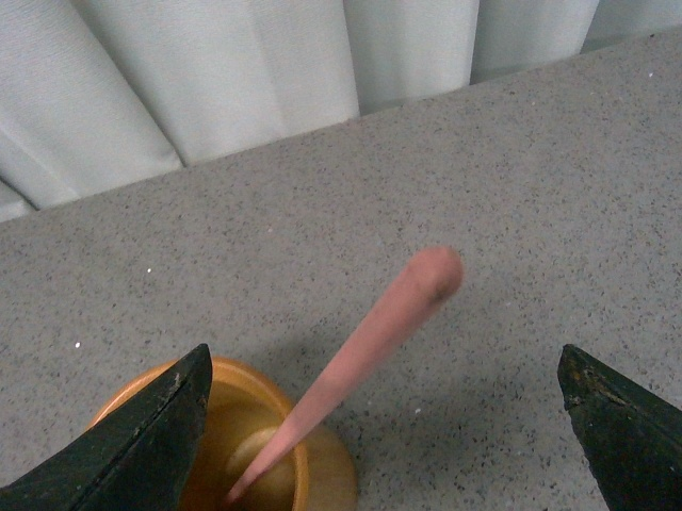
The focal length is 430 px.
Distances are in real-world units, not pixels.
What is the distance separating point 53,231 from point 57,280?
5.1 cm

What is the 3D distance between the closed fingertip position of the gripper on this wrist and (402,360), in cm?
17.4

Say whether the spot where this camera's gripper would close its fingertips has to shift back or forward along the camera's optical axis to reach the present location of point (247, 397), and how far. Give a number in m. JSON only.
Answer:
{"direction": "forward", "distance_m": 0.059}

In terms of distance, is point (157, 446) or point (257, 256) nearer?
point (157, 446)

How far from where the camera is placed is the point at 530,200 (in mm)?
313

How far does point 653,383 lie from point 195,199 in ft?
1.128

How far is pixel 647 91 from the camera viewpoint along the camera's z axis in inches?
13.82

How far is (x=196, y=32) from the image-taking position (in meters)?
0.291

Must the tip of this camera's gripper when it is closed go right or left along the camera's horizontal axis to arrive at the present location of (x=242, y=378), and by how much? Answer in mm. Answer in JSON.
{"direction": "left", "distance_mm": 42}

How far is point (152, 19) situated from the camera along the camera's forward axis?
281 mm

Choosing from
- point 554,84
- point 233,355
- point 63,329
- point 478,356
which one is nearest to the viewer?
point 478,356

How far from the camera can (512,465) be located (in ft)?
0.758

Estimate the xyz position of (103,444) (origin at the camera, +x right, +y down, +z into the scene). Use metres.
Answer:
(-0.038, 0.030, 0.067)

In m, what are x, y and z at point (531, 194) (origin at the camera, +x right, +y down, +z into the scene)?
(0.142, -0.050, 0.316)

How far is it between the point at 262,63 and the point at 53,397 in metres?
0.278

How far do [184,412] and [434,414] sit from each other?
0.637ft

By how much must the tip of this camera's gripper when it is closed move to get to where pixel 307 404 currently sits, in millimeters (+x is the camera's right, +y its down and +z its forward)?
(-16, 14, 7)

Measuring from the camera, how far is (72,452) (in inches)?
2.59

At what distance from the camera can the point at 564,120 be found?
34.7 centimetres

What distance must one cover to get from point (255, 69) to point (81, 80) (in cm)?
11.8

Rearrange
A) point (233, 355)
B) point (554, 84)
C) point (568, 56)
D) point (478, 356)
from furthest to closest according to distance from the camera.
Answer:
point (568, 56) > point (554, 84) > point (233, 355) > point (478, 356)

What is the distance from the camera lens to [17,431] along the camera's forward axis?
277 mm

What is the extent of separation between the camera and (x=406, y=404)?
254 mm

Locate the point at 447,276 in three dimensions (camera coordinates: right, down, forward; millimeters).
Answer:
(15, 2, 61)

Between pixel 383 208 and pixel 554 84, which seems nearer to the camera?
pixel 383 208

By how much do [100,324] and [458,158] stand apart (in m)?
0.301

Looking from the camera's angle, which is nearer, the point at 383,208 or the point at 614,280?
the point at 614,280
